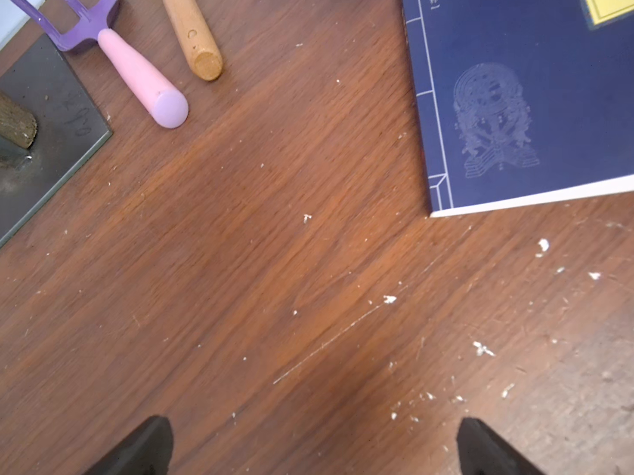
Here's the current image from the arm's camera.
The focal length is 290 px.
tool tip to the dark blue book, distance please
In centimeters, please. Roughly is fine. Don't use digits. Twenty centimetres.
